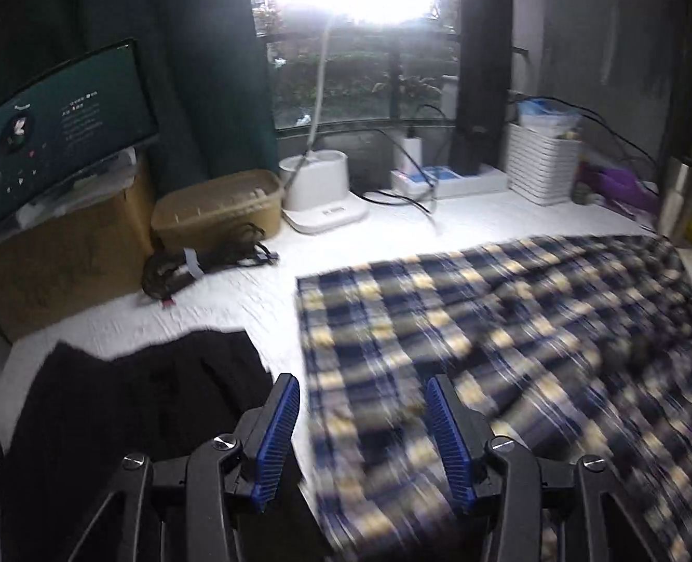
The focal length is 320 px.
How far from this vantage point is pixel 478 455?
0.07 meters

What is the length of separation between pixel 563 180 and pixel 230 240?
1.643ft

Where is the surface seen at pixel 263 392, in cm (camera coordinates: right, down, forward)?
(-5.9, 7.8, 21.2)

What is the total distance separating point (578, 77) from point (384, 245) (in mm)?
2011

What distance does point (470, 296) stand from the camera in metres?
0.27

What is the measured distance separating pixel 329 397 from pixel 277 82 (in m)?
0.37

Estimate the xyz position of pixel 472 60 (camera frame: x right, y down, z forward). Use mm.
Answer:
(204, -378, 415)

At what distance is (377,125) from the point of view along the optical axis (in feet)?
1.45

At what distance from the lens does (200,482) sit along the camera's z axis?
6.0cm

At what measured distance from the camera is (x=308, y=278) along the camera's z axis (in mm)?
307

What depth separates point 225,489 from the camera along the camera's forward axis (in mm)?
60

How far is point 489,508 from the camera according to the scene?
0.193 ft

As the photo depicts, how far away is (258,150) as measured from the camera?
0.39 m

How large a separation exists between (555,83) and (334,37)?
1.93 m

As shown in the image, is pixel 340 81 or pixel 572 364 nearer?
pixel 572 364

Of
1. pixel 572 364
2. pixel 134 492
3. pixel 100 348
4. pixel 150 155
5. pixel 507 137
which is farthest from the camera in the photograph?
pixel 507 137

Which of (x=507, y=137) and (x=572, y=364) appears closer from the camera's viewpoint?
(x=572, y=364)

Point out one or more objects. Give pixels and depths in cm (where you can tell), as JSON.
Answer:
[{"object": "white quilted table", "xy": [242, 301], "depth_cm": 29.6}, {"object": "tan tub", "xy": [221, 208], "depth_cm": 33.6}, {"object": "black garment", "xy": [122, 405], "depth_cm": 18.5}, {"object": "tablet", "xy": [60, 130]}]
